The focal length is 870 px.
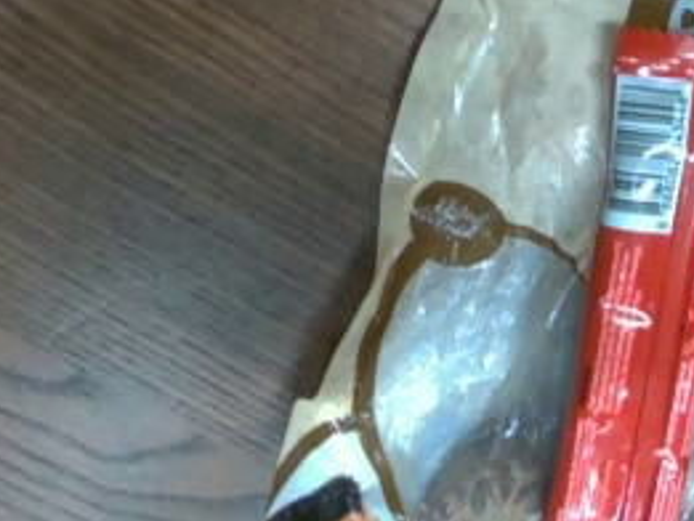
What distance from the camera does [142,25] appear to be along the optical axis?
0.211 metres

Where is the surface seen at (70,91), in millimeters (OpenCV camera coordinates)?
(-71, -43, 218)

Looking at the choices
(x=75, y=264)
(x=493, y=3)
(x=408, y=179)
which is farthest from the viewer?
(x=75, y=264)

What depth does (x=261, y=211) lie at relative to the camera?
0.226 meters

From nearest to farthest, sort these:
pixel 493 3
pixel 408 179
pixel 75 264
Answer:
pixel 493 3
pixel 408 179
pixel 75 264

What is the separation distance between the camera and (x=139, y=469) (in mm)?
255

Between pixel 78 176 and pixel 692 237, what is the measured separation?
151 millimetres

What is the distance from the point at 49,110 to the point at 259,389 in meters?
0.094

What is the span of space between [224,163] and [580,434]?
0.357 ft

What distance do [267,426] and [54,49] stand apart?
0.117 metres

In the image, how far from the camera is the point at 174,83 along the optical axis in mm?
216

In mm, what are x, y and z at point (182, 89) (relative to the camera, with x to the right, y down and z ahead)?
(-42, -44, 216)

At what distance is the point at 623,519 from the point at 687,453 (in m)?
0.022

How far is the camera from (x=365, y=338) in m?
0.222

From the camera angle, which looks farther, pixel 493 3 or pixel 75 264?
pixel 75 264

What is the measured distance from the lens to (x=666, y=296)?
187 mm

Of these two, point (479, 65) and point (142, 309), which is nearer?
point (479, 65)

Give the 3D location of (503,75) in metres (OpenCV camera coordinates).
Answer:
(0.036, -0.042, 0.195)

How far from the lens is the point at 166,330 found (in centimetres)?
23.9

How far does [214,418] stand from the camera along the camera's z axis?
247mm

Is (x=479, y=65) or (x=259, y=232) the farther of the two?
(x=259, y=232)

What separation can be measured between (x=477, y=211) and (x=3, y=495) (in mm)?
165

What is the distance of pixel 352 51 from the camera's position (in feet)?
0.689
